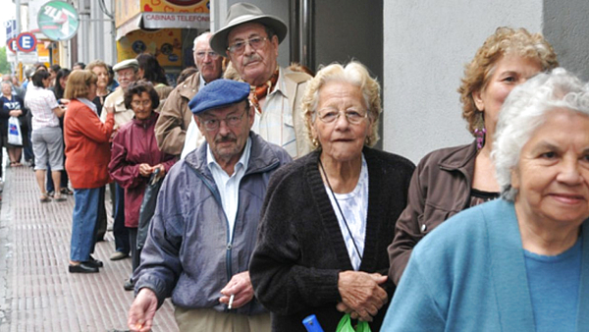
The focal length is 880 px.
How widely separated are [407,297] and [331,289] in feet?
3.41

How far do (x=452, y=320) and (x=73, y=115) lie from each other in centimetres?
746

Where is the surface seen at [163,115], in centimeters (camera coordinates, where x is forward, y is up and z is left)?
(710, 41, 106)

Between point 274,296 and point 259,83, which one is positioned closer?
point 274,296

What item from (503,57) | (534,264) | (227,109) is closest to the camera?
(534,264)

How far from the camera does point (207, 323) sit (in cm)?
395

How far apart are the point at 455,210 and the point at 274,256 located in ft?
2.56

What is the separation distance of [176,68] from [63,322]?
8889 millimetres

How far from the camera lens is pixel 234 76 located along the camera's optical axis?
5.63 meters

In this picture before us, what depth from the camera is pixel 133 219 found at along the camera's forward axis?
805 centimetres

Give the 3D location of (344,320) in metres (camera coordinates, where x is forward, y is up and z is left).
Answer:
(3.38, -0.59, -0.19)

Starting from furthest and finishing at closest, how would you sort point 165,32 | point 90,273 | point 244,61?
point 165,32, point 90,273, point 244,61

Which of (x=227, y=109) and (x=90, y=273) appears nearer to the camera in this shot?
(x=227, y=109)

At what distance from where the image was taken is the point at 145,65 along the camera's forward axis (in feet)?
29.9

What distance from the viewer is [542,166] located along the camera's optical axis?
7.12 ft

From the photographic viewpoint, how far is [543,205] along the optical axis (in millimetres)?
2162

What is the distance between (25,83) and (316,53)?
653 inches

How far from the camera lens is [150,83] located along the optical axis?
8.05 metres

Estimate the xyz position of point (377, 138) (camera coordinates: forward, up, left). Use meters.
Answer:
(3.68, 0.11, -0.35)

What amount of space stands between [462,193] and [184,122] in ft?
14.3

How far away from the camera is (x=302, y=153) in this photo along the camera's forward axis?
4.66m

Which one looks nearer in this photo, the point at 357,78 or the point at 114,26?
the point at 357,78

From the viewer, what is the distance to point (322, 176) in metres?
3.48
